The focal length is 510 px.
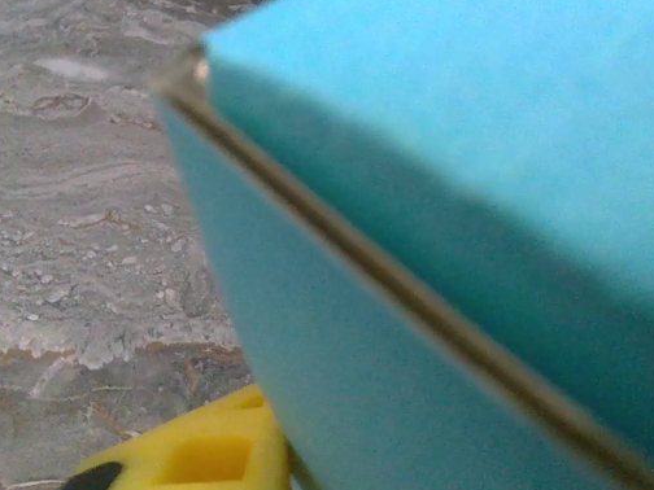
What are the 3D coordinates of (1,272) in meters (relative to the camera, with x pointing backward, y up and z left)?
(-0.159, -0.009, 0.101)

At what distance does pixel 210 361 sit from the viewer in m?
0.149

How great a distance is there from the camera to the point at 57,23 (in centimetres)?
24.4

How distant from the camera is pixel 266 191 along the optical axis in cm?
5.1

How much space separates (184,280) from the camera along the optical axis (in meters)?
0.165

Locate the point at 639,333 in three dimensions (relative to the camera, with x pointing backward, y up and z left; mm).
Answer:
(-39, -7, -24)

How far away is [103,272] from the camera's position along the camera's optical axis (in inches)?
6.43

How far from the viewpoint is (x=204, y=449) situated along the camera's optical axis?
0.237 feet

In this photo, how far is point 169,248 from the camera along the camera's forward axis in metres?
0.171

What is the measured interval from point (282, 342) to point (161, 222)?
12.6 cm

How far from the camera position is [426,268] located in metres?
0.045

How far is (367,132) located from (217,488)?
44 mm

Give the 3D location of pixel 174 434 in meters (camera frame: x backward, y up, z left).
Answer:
(-0.072, -0.026, 0.021)

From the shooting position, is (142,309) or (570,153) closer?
(570,153)

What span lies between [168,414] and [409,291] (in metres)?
0.114

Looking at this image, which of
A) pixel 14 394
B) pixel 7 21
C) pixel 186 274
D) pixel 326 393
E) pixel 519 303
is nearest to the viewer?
pixel 519 303

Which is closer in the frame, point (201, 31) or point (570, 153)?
point (570, 153)

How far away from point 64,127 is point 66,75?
0.115 feet

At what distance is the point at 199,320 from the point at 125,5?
192 millimetres

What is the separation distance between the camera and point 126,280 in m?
0.162

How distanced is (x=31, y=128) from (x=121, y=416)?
12.6cm

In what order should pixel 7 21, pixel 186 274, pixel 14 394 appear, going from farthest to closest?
pixel 7 21, pixel 186 274, pixel 14 394
